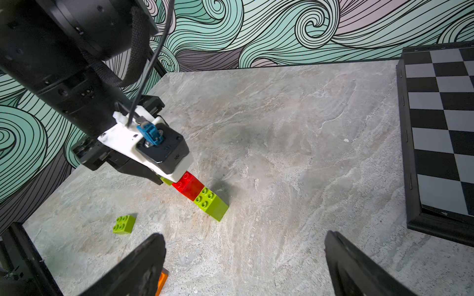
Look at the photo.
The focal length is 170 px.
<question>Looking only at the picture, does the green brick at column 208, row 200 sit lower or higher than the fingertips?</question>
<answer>Higher.</answer>
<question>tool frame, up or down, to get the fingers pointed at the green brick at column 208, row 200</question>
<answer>Down.</answer>
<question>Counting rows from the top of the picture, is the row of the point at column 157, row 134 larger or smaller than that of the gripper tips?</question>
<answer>Smaller.</answer>
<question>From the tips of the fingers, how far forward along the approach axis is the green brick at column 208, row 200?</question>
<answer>Approx. 0.154 m.</answer>
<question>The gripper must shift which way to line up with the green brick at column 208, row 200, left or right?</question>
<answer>Left.</answer>
